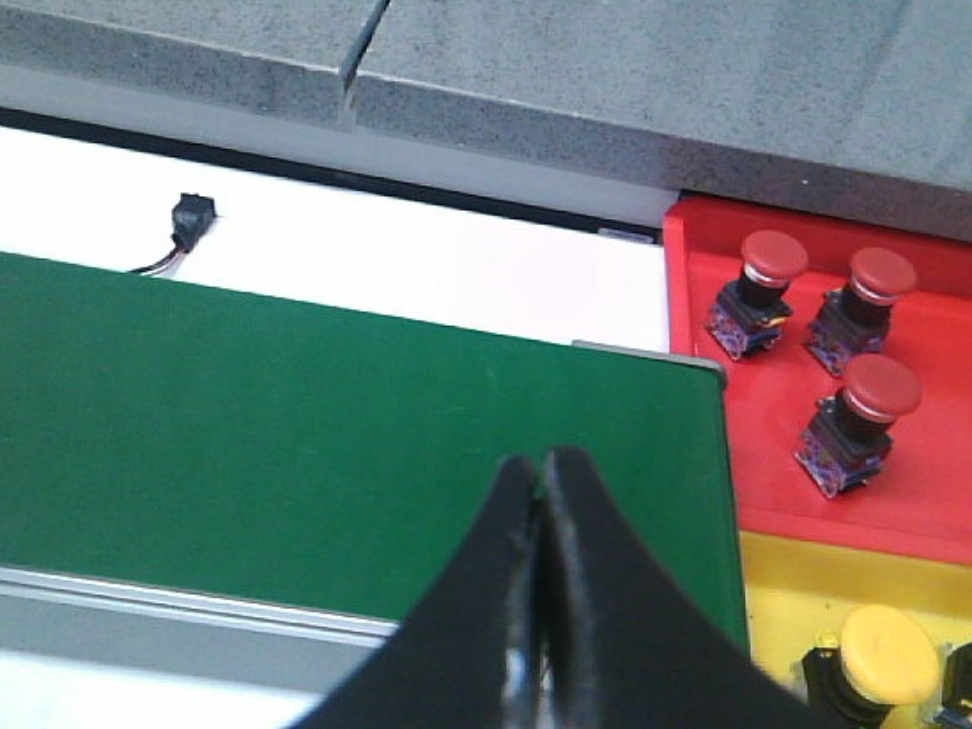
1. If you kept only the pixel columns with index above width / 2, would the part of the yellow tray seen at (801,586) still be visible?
Yes
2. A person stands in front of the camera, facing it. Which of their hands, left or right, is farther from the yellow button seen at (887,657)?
Right
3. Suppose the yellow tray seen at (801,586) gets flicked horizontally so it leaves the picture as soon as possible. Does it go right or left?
Right
